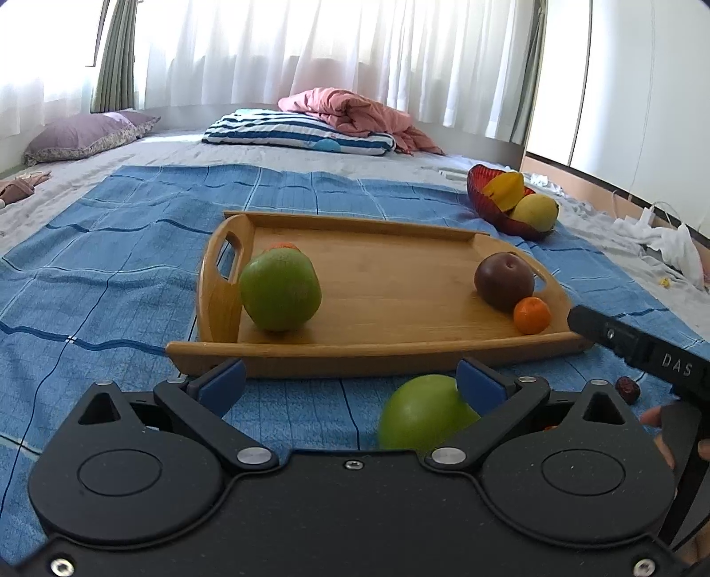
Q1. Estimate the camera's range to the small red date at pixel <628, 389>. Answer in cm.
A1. 20.9 centimetres.

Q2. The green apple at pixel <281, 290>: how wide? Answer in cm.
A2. 5.6 centimetres.

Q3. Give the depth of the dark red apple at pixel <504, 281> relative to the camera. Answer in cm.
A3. 30.2 centimetres.

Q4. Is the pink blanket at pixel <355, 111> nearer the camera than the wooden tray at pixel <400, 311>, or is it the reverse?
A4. The wooden tray.

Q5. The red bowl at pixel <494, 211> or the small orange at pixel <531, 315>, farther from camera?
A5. The red bowl.

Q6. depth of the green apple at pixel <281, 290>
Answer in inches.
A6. 8.4 inches.

